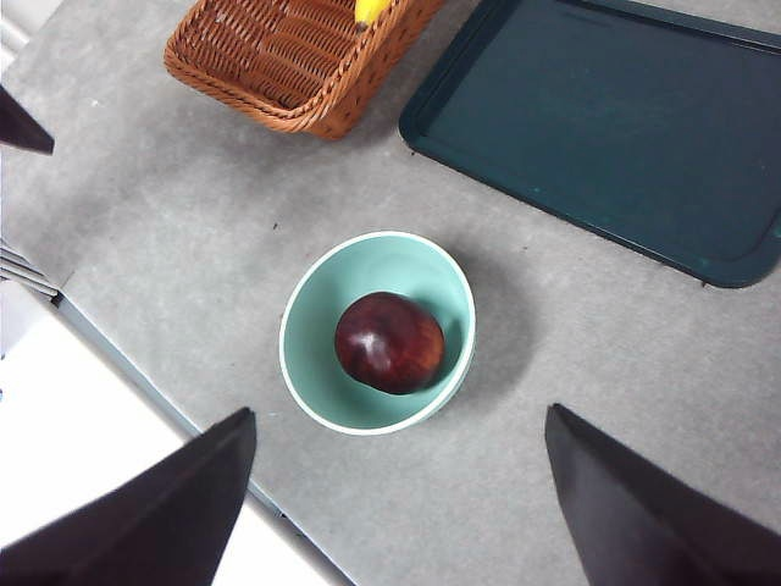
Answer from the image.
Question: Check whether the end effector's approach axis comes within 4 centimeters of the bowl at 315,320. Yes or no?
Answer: no

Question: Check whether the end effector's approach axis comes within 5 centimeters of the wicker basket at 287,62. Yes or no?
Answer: no

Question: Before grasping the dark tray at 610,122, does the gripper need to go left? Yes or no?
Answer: no

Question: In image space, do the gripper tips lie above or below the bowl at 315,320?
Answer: below

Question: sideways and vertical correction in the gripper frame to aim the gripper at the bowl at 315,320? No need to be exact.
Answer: left 0.06 meters; down 0.08 meters

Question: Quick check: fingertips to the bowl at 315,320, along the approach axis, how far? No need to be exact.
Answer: 0.22 meters

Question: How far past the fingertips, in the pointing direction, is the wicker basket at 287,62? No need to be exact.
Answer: 0.42 meters

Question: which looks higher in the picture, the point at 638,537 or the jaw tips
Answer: the jaw tips

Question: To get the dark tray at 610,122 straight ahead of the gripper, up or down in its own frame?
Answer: up

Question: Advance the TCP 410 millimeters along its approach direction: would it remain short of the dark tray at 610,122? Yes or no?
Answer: no

